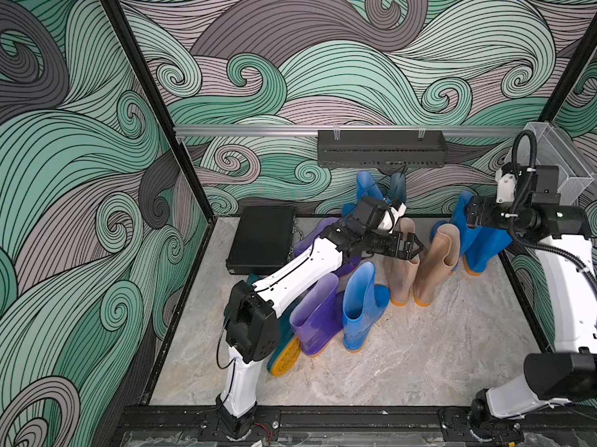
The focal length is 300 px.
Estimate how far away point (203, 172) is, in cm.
112.1
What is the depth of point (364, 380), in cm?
82.4
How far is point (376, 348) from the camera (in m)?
0.884
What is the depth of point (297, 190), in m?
1.180
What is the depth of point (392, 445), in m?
0.719
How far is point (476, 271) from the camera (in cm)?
104.4
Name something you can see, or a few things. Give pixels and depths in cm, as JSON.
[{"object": "dark teal boot back", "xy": [397, 192], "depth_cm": 103.6}, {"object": "black base rail", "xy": [137, 424], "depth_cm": 75.9}, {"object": "black hard case", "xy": [264, 236], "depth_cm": 109.8}]
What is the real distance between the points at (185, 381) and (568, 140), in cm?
128.9
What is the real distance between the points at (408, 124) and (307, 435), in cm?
95.5
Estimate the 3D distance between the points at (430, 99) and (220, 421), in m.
1.055
